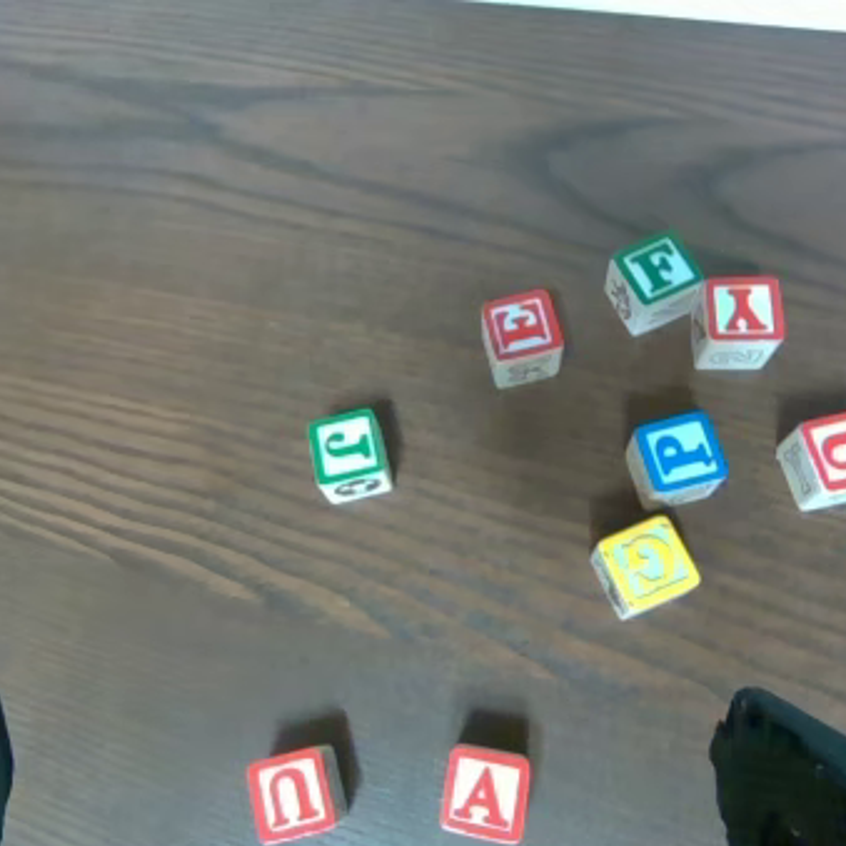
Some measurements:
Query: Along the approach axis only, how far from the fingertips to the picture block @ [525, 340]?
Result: 26.9 centimeters.
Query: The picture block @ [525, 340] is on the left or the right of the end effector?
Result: Confirmed: right.
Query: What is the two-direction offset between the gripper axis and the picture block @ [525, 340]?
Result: It's 7.4 centimeters to the right and 4.1 centimeters down.
